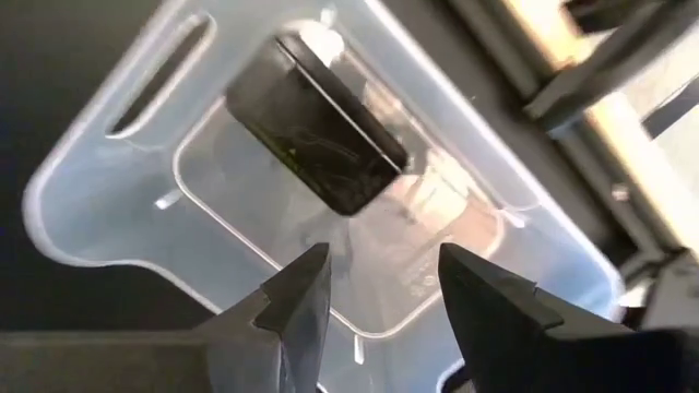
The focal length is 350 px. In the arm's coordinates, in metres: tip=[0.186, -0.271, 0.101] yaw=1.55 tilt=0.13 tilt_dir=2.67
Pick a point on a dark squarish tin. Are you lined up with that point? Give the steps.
Dark squarish tin: at (317, 138)
Going straight down, the gripper lands at: (362, 190)
Error right in the picture: about -0.025 m
Error up in the picture: about 0.029 m
Picture right, in the arm's axes = (cos(yaw), sin(yaw)) = (cos(1.55), sin(1.55)) = (0.021, 1.000)
Picture up, in the arm's axes = (-sin(yaw), cos(yaw)) = (-1.000, 0.021)
Move = error right * picture right + error up * picture up = -0.025 * (0.021, 1.000) + 0.029 * (-1.000, 0.021) = (-0.030, -0.024) m
Goal = tip + move = (0.186, -0.271) + (-0.030, -0.024) = (0.156, -0.295) m
Length of the move = sqrt((-0.030)^2 + (-0.024)^2) = 0.038 m
Lined up (within 0.02 m)? 0.038 >= 0.02, so no
